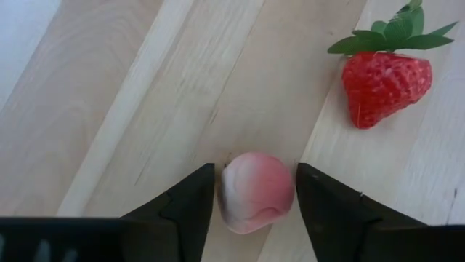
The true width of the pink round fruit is 3.3 cm.
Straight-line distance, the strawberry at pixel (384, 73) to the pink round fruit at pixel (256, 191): 7.1 cm.
